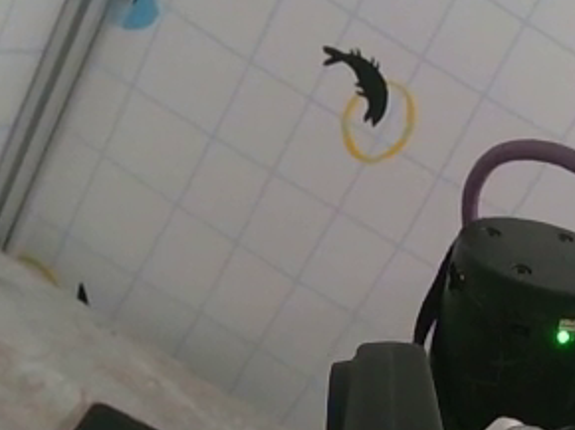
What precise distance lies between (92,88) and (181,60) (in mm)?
98

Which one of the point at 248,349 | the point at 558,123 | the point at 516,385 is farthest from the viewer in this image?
the point at 248,349

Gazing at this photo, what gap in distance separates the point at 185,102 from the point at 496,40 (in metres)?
0.305

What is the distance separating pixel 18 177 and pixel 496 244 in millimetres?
665

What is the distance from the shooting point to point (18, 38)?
73.7 centimetres

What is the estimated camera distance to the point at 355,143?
2.491 ft

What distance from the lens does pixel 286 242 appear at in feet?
2.606

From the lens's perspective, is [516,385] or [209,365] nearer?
[516,385]

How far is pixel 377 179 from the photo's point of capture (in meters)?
0.761

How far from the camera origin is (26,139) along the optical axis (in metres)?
0.810

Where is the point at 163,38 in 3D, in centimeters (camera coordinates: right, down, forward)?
(-11.7, -16.8, 78.4)

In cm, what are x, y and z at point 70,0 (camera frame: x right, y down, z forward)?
(-19.9, -19.7, 76.8)

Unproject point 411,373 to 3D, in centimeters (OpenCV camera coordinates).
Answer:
(1.5, 1.9, 9.3)

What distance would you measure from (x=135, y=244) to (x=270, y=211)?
151mm

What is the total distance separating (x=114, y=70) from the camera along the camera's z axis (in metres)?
0.802

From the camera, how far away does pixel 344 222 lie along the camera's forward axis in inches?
30.58

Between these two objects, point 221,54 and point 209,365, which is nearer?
point 221,54

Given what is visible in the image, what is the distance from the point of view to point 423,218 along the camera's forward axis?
75.7cm

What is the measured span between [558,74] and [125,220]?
1.489 ft

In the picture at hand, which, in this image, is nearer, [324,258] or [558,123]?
[558,123]

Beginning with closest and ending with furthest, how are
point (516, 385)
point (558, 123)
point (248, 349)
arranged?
1. point (516, 385)
2. point (558, 123)
3. point (248, 349)

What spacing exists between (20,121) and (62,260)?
0.496ft

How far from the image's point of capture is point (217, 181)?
800 millimetres
